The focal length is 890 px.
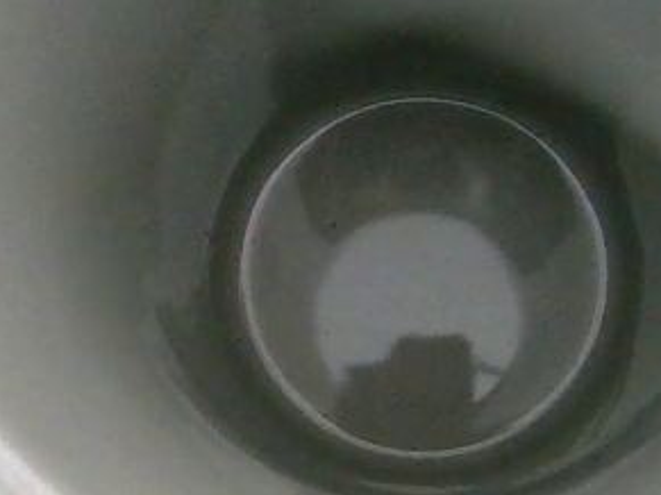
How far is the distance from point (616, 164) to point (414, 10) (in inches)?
1.37

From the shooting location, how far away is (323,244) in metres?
0.141

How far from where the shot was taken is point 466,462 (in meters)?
0.132

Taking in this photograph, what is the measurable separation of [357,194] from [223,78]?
0.038 m

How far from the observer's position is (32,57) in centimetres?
7.3

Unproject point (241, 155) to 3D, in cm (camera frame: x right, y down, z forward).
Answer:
(-1.3, -1.3, 13.0)

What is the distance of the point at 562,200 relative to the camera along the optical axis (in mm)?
137

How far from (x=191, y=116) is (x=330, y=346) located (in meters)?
0.047

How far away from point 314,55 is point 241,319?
0.137ft

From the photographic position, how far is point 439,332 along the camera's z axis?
0.138m

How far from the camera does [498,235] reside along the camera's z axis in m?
0.138

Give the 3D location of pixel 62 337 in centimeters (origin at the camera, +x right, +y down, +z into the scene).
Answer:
(-2.1, 0.7, 7.0)

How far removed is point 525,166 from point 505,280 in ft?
0.059

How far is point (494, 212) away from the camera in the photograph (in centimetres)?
13.8

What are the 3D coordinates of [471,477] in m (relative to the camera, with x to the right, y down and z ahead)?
(0.021, 0.034, 0.128)

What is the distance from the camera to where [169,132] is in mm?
104

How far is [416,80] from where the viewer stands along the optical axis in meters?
0.136
